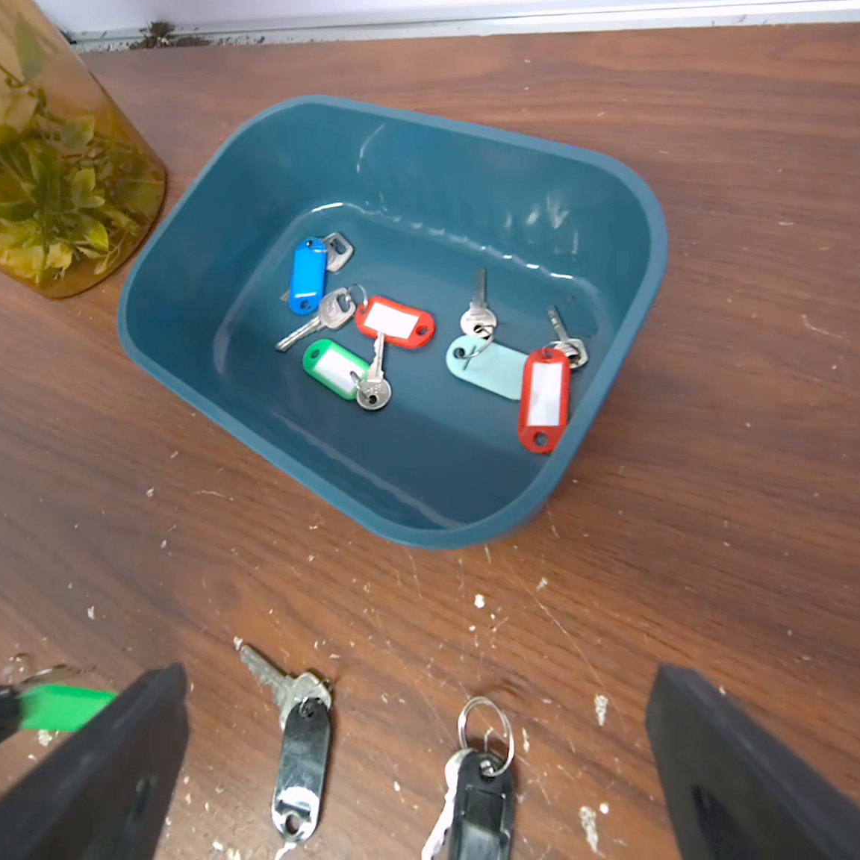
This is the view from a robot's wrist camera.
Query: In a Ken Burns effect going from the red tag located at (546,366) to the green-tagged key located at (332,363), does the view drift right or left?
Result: Left.
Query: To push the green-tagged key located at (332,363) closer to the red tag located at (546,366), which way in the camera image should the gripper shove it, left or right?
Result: Right.
